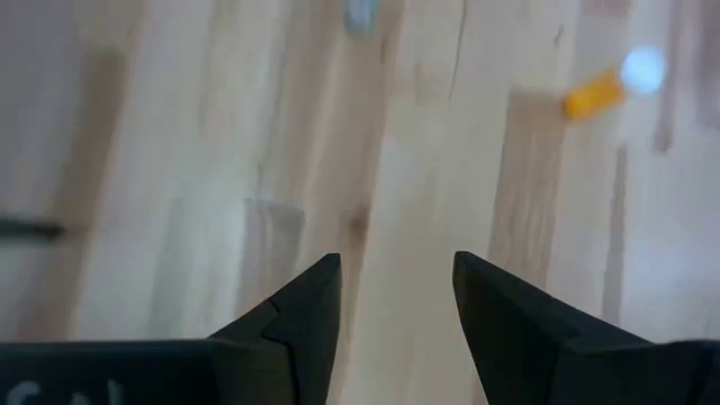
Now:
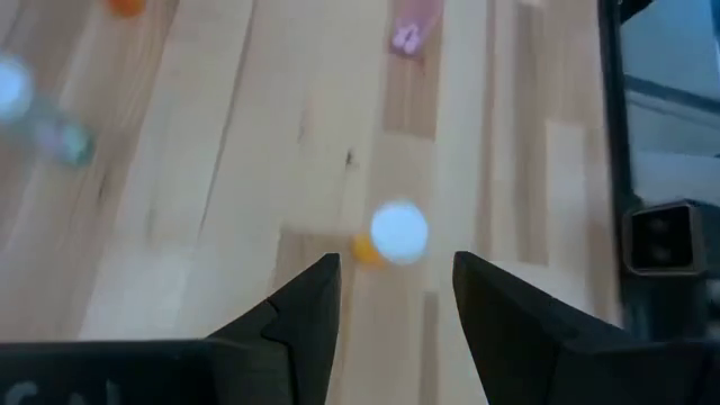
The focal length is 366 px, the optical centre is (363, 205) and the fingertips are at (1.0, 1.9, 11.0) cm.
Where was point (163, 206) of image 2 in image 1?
[425, 57]
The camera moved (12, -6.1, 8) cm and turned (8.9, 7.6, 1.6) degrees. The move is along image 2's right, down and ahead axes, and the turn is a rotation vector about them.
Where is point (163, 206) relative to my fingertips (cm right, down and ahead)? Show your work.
Same point in image 1: (425, 57)
Lens distortion: small
With the camera's turn undone = (425, 57) rotated by (-8.9, -7.6, -1.6) degrees = (371, 120)
Parallax in x = 371 - 163 = 208 px
Pixels from centre = 371 - 363 = 8 px
Depth = (focal length · move right - pixels from centre · move ahead) / parallax = (366 · 12 - 8 · 8) / 208 = (4392 - 64) / 208 = 4328 / 208 = 20.8 cm
Right of the camera = (x - centre x) · depth / focal length = (163 - 363) · 20.8 / 366 = -11.4 cm
Down from the camera = (y - centre y) · depth / focal length = (206 - 205) · 20.8 / 366 = 0.1 cm
Offset = (right, down, depth) - fingertips = (-11.4, 0.1, 20.8) - (1.0, 1.9, 11.0) = (-12.4, -1.8, 9.8) cm
Between the fingers? no
